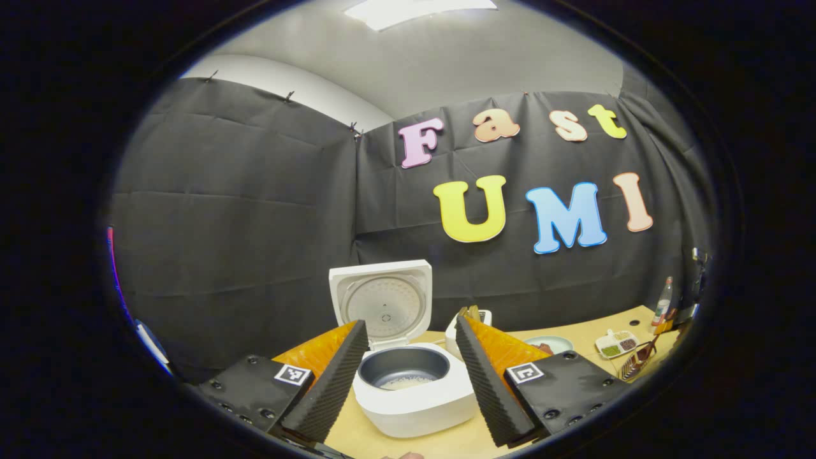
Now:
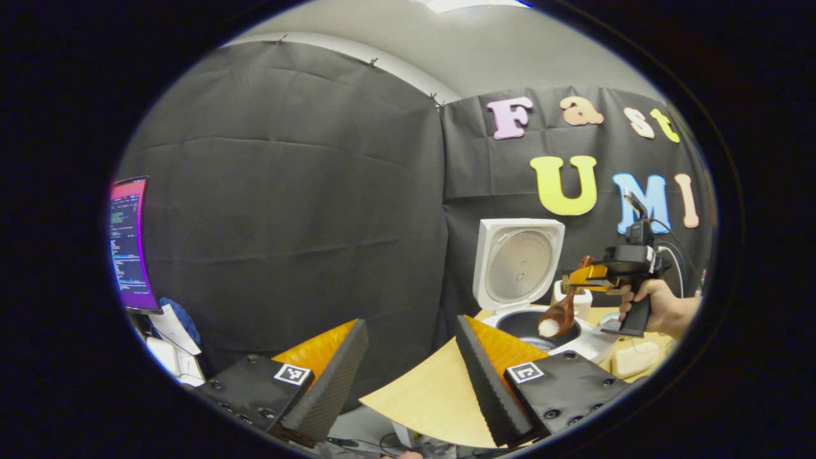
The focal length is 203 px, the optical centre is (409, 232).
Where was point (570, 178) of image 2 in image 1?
[476, 202]
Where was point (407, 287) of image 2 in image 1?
[321, 321]
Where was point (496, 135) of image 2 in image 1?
[404, 164]
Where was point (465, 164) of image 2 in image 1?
[374, 197]
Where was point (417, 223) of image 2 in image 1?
[324, 260]
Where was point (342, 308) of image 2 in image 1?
[261, 339]
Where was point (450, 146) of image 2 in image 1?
[362, 178]
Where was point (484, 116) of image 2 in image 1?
[395, 144]
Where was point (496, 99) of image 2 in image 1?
[409, 123]
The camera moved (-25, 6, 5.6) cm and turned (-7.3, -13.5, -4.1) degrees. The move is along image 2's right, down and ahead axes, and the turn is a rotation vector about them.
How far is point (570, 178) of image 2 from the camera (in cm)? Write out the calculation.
In image 1: (476, 202)
Lens distortion: too large to triangulate
Depth ≈ 73.0 cm
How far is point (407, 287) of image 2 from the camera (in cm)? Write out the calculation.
In image 1: (321, 321)
Lens distortion: too large to triangulate
Depth ≈ 97.7 cm
